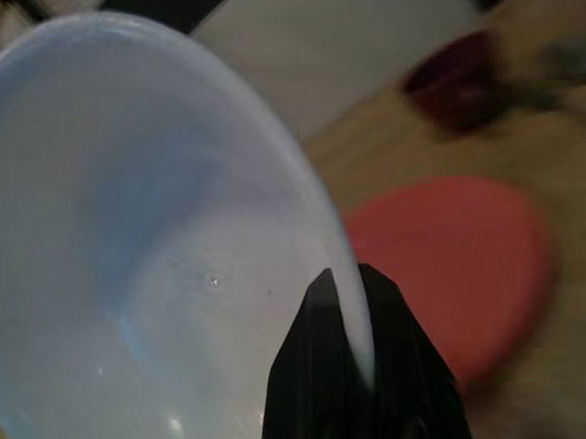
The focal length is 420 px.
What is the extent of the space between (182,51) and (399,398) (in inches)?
2.65

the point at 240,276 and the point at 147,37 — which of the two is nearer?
the point at 147,37

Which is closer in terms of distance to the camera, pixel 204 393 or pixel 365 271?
pixel 365 271

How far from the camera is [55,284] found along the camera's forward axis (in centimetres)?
14.5

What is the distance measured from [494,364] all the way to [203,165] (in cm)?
18.9

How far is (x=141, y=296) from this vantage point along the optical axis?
14.8 centimetres

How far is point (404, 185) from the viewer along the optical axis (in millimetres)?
427

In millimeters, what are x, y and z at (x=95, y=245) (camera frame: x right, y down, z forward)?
(-67, 9, 145)

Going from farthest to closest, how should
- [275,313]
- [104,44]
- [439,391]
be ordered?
[275,313], [104,44], [439,391]

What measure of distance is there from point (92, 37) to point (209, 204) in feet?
0.176

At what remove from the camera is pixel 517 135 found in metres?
0.363

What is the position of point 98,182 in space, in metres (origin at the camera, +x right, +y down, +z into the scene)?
(-0.062, -0.012, 0.135)

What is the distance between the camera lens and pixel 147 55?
8.9cm

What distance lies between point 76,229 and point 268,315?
0.072 m

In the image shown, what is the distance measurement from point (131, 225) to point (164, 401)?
61 mm

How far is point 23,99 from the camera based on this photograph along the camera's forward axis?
109 mm

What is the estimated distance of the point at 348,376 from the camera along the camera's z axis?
0.220ft

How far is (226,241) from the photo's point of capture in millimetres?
128

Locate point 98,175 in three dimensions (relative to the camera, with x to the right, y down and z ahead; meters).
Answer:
(-0.061, -0.014, 0.133)

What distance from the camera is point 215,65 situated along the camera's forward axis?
73 mm

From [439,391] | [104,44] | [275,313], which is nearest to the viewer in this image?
[439,391]

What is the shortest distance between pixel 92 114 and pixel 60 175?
0.090 ft

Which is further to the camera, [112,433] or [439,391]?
[112,433]
